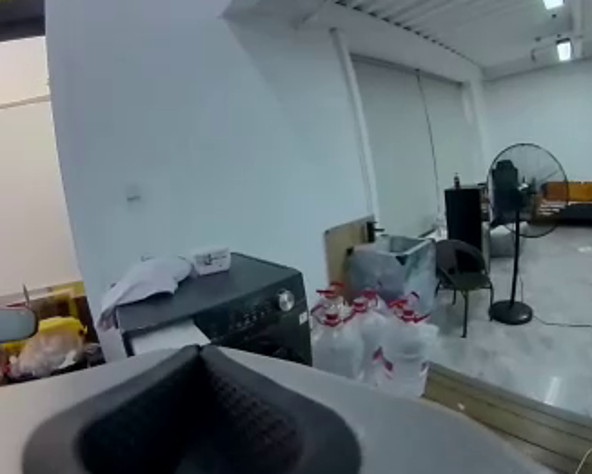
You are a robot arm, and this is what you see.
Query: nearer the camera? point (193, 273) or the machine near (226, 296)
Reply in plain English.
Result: Point (193, 273) and the machine near (226, 296) differ in depth, and the closer of them is the machine near (226, 296).
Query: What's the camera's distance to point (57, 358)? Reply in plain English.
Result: From the lens, point (57, 358) is about 82.4 cm away.
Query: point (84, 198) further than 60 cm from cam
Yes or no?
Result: yes
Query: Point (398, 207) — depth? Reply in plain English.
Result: The z-distance from the camera to point (398, 207) is 316.3 cm.
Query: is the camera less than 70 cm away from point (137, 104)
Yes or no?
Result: no
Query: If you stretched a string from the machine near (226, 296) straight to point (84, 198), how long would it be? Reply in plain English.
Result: The real-world distance between the machine near (226, 296) and point (84, 198) is approximately 98.6 cm.
